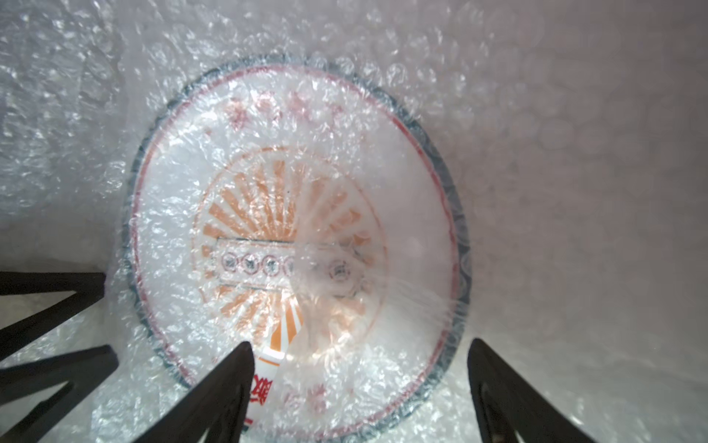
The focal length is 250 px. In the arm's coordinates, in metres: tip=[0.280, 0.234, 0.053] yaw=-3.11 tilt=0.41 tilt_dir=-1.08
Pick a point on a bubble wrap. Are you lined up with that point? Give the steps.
Bubble wrap: at (554, 96)
Spot straight below the gripper: (369, 311)
Offset right in the image ~ 0.080 m
Offset up in the image ~ 0.099 m
Image right, in the arm's axes = (cos(yaw), sin(yaw)) = (cos(-3.11), sin(-3.11)) = (-1.000, -0.032)
Image up, in the arm's axes = (-sin(yaw), cos(yaw)) = (0.032, -1.000)
Move = offset right * image right + offset up * image up = 0.080 * (-1.000, -0.032) + 0.099 * (0.032, -1.000) = (-0.077, -0.102) m
Goal = tip + move = (0.280, 0.234) + (-0.077, -0.102) = (0.203, 0.132) m
Length of the move = sqrt((-0.077)**2 + (-0.102)**2) = 0.128 m
Lined up (within 0.02 m)? 0.128 >= 0.02, so no
